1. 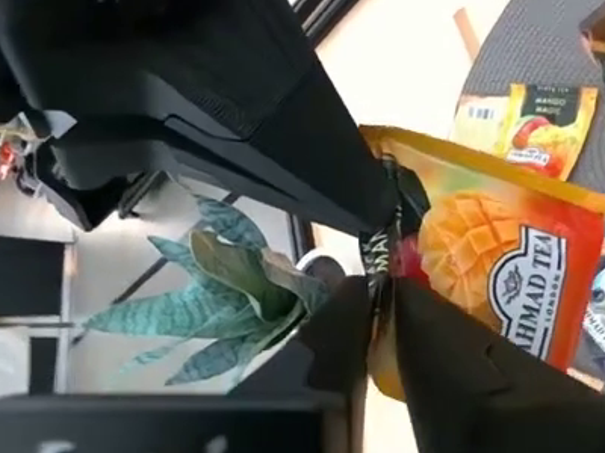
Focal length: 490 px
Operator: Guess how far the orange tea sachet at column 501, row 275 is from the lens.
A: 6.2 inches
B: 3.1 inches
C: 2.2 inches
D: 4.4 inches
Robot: D
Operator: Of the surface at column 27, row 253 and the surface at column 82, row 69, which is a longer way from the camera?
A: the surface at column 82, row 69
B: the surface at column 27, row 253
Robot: B
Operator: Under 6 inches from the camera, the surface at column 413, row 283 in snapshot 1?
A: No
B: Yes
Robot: B
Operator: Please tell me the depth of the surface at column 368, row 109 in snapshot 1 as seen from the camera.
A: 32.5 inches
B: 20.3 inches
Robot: B
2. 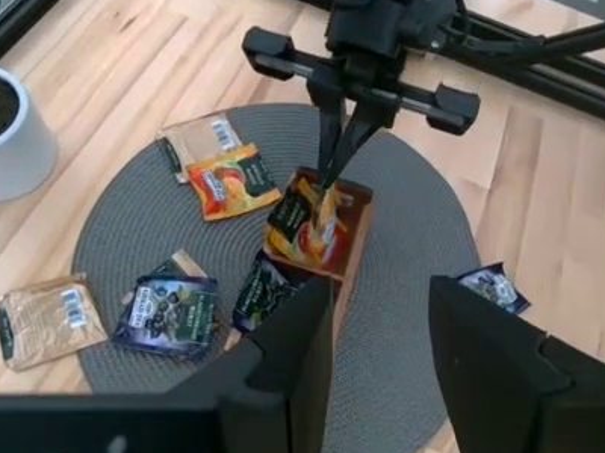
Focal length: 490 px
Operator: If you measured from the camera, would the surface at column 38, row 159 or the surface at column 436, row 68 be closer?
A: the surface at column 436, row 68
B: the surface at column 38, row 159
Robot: B
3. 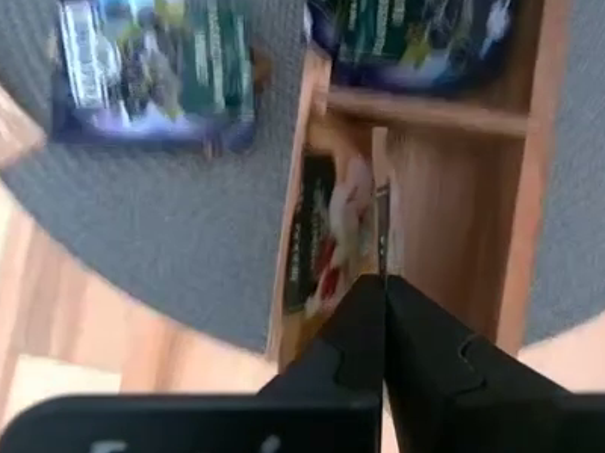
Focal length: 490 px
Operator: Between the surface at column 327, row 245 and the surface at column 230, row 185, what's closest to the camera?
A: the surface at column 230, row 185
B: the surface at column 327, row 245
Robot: B
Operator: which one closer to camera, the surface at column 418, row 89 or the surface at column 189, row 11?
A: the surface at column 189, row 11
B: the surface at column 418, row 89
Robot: B
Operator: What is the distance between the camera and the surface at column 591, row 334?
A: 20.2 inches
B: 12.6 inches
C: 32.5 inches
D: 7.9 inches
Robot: D
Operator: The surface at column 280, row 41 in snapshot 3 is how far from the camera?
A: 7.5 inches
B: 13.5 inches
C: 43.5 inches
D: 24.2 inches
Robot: A
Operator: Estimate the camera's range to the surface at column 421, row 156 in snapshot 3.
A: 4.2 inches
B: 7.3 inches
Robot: B
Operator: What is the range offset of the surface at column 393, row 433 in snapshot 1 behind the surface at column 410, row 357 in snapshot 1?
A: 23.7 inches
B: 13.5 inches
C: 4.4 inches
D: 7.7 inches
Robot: B
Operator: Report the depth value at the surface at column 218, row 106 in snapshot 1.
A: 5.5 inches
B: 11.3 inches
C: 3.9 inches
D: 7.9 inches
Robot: C
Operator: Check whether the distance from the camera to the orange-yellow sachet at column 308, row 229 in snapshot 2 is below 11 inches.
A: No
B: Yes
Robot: A
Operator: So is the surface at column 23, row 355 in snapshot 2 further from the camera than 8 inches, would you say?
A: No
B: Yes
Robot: B
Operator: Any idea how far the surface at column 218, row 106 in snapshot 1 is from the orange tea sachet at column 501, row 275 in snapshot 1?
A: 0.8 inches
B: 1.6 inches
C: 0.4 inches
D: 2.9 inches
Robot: D
